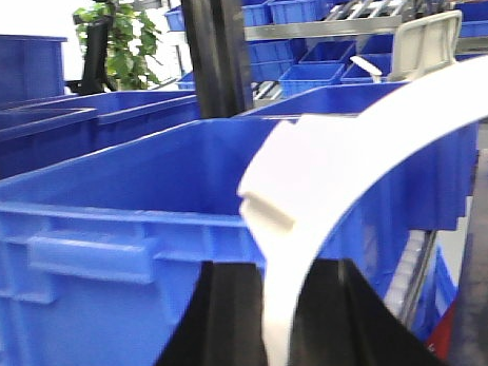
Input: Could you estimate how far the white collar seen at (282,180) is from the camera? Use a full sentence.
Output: The white collar seen at (282,180) appears at a camera distance of 10.8 cm.
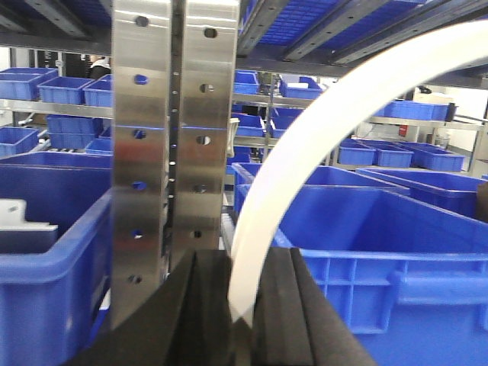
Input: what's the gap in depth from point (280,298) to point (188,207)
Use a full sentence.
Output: The front-to-back separation from point (280,298) back to point (188,207) is 29.0 cm.
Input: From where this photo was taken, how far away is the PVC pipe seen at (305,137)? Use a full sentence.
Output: From the lens, the PVC pipe seen at (305,137) is about 9.7 cm away.
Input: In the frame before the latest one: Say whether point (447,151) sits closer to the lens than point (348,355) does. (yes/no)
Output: No
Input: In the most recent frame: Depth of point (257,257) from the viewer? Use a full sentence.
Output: Point (257,257) has a depth from the camera of 9.5 cm.
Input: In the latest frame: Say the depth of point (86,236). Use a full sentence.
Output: Point (86,236) is at a depth of 32.9 cm.
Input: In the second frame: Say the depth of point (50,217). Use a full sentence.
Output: Point (50,217) is at a depth of 70.3 cm.
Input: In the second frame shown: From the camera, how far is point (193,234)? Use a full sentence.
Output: The camera sees point (193,234) at a depth of 39.2 cm.
